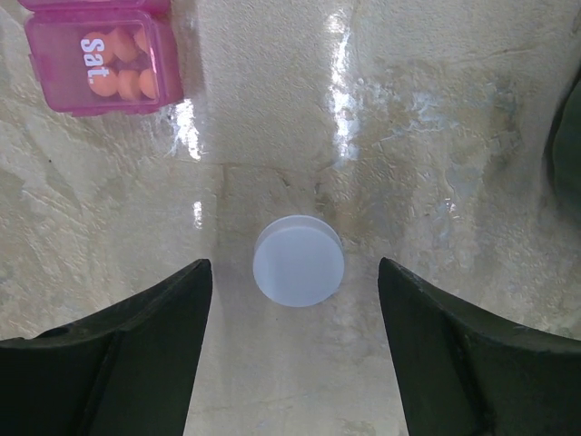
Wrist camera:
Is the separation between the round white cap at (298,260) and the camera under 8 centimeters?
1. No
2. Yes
1

